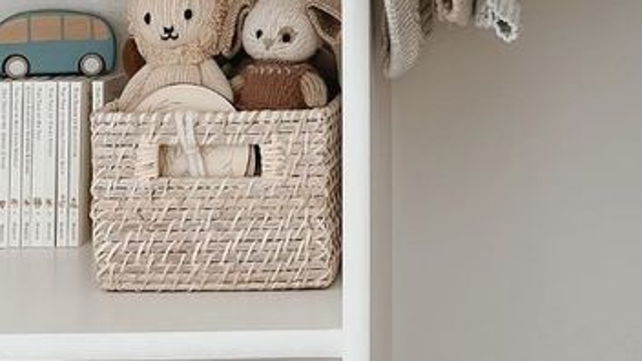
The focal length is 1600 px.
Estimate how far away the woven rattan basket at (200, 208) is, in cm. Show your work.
Endpoints: (90, 195), (342, 195)
Physical size ≈ 21.9 cm
Size in pixels = 342 - 90 = 252 px
Depth = focal length * physical size / size in pixels = 1600 * 21.9 / 252 = 139.0 cm
